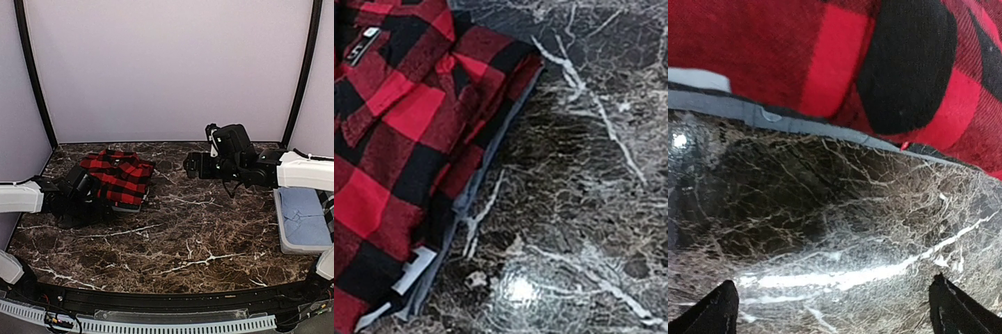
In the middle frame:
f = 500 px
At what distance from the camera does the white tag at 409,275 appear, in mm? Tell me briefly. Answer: From the lens, the white tag at 409,275 is about 308 millimetres away.
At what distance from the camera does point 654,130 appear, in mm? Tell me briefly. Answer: From the lens, point 654,130 is about 327 millimetres away.
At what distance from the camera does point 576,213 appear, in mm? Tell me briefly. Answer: From the lens, point 576,213 is about 329 millimetres away.
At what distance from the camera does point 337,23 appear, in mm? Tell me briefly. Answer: From the lens, point 337,23 is about 405 millimetres away.
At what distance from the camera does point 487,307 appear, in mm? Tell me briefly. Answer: From the lens, point 487,307 is about 329 millimetres away.
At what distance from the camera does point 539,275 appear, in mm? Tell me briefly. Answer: From the lens, point 539,275 is about 322 millimetres away.
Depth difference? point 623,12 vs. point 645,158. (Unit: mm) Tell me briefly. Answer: Along the optical axis, point 623,12 is offset behind point 645,158 by 59 millimetres.
